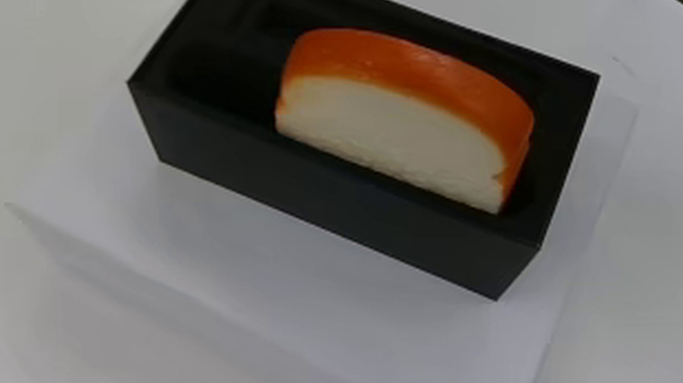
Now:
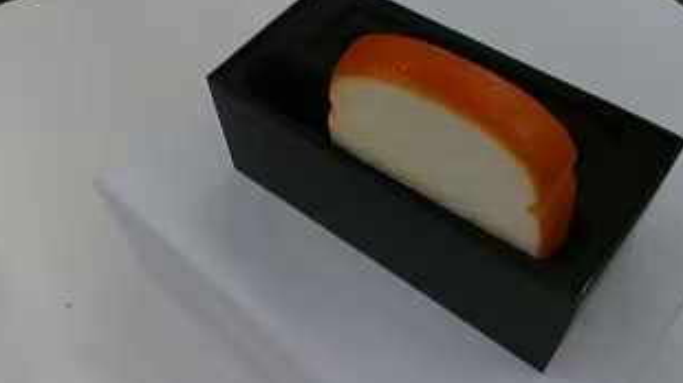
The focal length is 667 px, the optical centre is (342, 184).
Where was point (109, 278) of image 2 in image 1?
[29, 291]
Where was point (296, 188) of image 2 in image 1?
[238, 176]
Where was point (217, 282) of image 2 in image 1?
[176, 285]
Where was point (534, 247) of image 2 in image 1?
[495, 206]
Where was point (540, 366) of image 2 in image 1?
[495, 296]
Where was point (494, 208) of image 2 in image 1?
[458, 178]
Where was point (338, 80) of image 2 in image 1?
[292, 78]
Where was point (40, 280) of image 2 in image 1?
out of view
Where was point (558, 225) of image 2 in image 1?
[514, 182]
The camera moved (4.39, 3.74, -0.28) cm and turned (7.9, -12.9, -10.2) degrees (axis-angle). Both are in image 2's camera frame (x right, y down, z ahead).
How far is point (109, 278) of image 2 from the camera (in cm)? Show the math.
Match in image 1: (29, 291)
Lens distortion: small
Corrected for the turn = (29, 291) rotated by (-7.9, 12.9, 10.2) degrees = (171, 334)
Disparity in x = 171 − 109 = 62 px
Pixels from centre = 171 − 342 = -171 px
Depth = (focal length × move right − pixels from centre × move ahead) / disparity = (667 × 4.39 − (-171) × (-0.28)) / 62 = (2928.13 − 47.88) / 62 = 2880.25 / 62 = 46.5 cm
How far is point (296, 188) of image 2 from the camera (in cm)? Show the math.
Match in image 1: (238, 176)
Lens distortion: small
Corrected for the turn = (238, 176) rotated by (-7.9, 12.9, 10.2) degrees = (383, 263)
Disparity in x = 383 − 296 = 87 px
Pixels from centre = 383 − 342 = 41 px
Depth = (focal length × move right − pixels from centre × move ahead) / disparity = (667 × 4.39 − 41 × (-0.28)) / 87 = (2928.13 − (-11.48)) / 87 = 2939.61 / 87 = 33.8 cm
